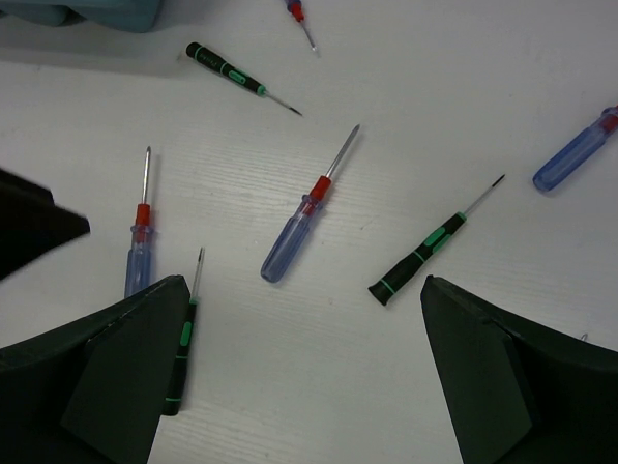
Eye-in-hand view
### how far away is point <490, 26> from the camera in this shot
14.4 in

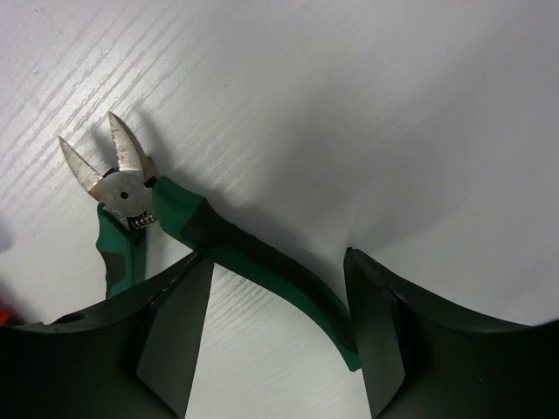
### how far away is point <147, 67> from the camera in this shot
4.6 in

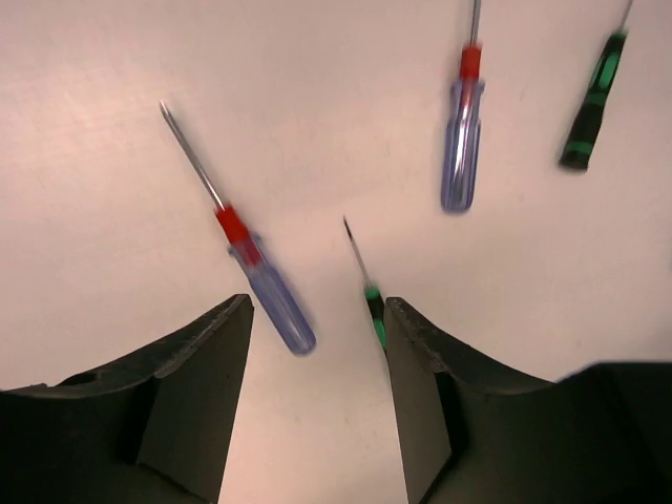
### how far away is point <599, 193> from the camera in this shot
11.9 in

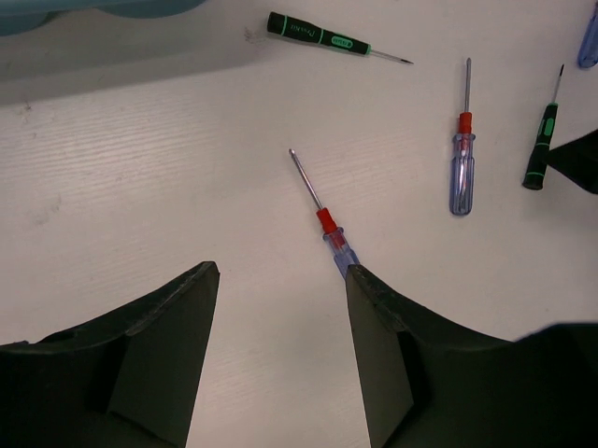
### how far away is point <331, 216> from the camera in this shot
13.5 in

